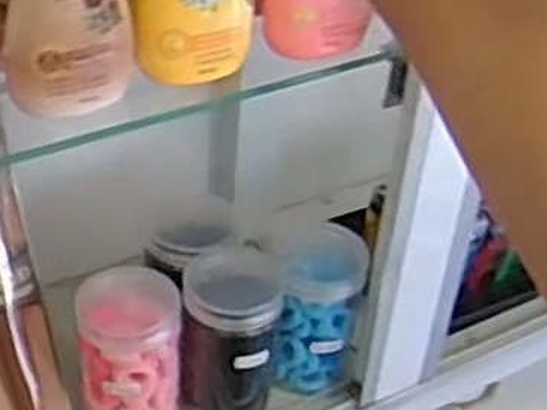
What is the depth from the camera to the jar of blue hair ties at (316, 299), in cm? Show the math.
Edges: (324, 222), (317, 394)
Actual span parallel to the image plane ≈ 9.9 cm
Apparent span = sqrt((324 - 317)^2 + (394 - 222)^2) = 172 px
Focal length ≈ 1010 px
Distance = focal length * actual span / apparent span = 1010 * 9.9 / 172 = 58.1 cm
